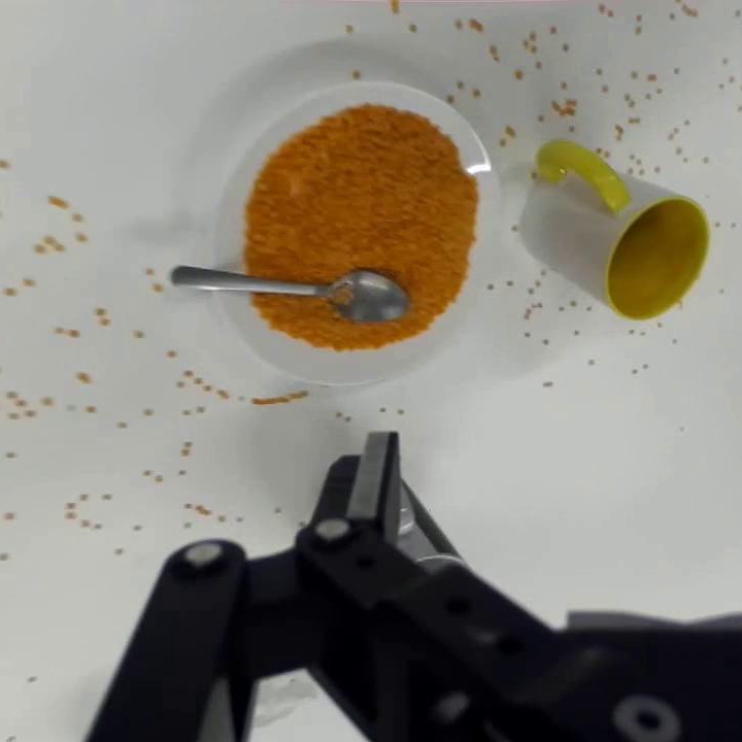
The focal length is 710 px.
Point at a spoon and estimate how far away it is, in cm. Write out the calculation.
Pixel: (365, 295)
Edges: (171, 272), (408, 302)
Size in pixels = sqrt((408 - 171)**2 + (302 - 272)**2) = 239 px
True size ~ 14.3 cm
Distance = focal length * true size / size in pixels = 710 * 14.3 / 239 = 42.5 cm
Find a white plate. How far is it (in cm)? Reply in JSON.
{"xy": [324, 367], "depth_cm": 45.3}
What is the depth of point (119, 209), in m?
0.366
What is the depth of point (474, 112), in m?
0.436
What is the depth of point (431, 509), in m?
0.579
